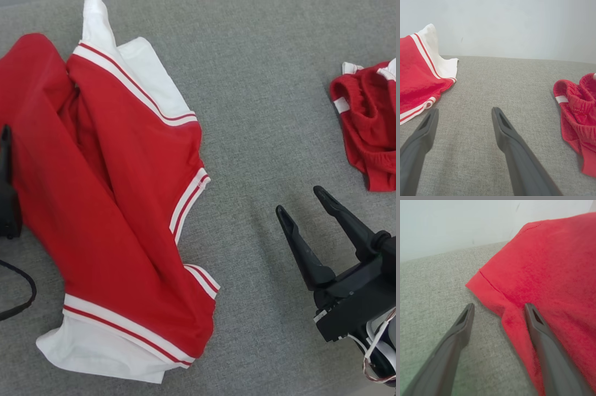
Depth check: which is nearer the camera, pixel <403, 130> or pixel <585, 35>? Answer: Pixel <403, 130>
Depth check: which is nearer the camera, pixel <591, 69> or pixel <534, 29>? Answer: Pixel <591, 69>
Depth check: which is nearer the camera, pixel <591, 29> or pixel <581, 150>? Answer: Pixel <581, 150>
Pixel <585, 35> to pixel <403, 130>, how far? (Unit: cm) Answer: 52.1 cm
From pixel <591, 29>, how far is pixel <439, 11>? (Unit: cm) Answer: 45.9 cm
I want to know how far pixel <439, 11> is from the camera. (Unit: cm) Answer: 43.2 cm
